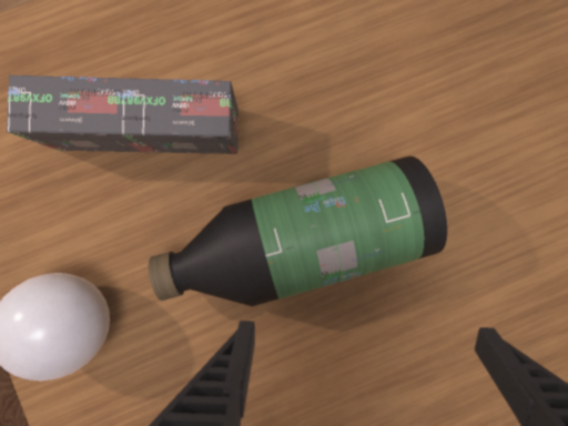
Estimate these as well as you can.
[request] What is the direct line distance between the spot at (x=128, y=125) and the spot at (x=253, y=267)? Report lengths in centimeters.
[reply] About 11.5 cm
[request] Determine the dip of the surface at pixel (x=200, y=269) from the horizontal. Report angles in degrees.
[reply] About 31°
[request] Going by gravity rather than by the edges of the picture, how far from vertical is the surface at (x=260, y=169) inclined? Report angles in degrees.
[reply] About 90°
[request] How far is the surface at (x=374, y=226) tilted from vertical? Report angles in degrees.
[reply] About 84°
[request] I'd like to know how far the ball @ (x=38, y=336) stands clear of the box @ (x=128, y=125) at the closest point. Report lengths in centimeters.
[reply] About 8.7 cm
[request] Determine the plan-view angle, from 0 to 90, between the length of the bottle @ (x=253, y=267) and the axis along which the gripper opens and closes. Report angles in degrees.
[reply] About 17°
